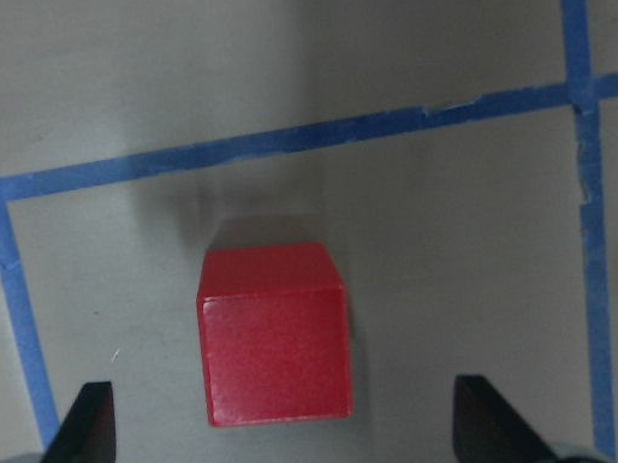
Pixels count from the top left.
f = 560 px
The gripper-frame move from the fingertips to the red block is 0.2 cm to the left, 2.4 cm up and 0.3 cm forward.
